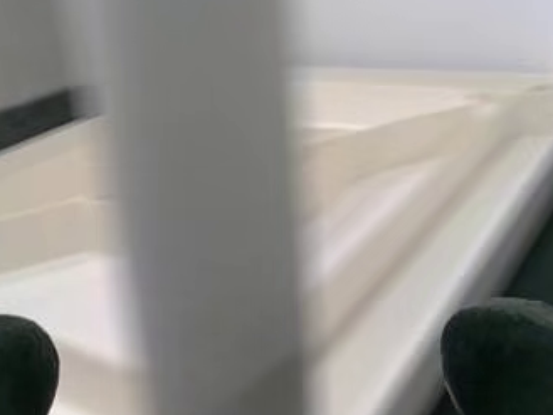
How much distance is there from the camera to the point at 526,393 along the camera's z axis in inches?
3.24

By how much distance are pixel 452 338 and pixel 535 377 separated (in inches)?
0.84

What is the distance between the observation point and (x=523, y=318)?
9.1 centimetres

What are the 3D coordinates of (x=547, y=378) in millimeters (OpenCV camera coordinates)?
(31, 20, 80)

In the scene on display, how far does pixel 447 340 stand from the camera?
0.104m

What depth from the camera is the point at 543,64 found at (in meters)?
0.490

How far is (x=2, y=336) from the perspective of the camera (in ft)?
0.268

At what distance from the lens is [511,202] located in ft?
1.125

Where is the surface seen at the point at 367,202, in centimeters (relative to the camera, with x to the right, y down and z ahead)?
(5.0, -0.2, 39.4)

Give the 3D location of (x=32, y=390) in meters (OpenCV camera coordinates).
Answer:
(-0.033, 0.025, 0.087)

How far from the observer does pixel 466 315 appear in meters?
0.102

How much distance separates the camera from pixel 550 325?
87 millimetres

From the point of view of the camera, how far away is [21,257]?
34.1 cm
